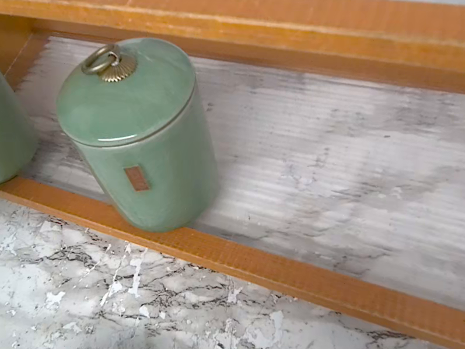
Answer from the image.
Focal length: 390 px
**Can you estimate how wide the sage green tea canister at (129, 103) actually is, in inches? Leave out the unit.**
2.8

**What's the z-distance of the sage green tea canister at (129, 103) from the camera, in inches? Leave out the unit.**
7.8

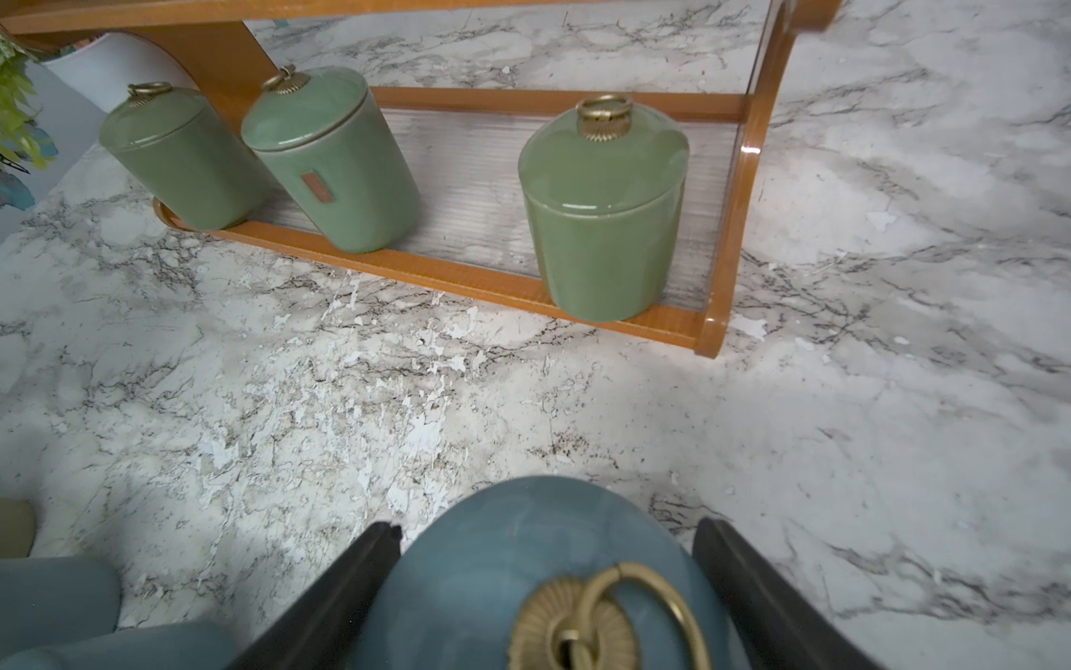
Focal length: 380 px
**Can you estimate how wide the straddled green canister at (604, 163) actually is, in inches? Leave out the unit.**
2.7

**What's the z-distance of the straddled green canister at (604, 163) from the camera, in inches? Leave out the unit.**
6.0

